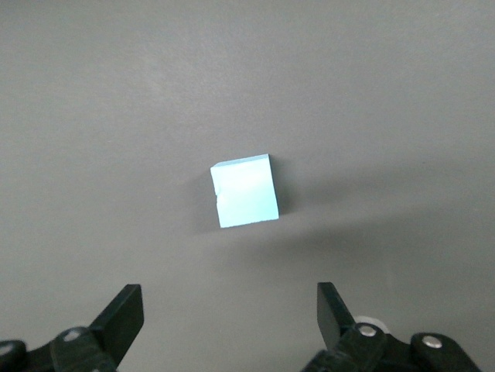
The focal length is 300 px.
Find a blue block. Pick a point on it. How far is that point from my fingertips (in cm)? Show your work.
Where the fingertips would meet: at (231, 302), depth ≈ 16.4 cm
Blue block: at (246, 201), depth ≈ 28.8 cm
Ahead = object depth - fingertip depth = 28.8 - 16.4 = 12.4 cm
Right of the fingertips ≈ 0.7 cm
Down from the fingertips ≈ -5.1 cm
Total distance = √(ahead² + right² + down²) = √(12.4² + 0.7² + (-5.1)²) = 13.4 cm
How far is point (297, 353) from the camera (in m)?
0.381
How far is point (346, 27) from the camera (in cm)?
31.3
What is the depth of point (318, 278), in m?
0.363
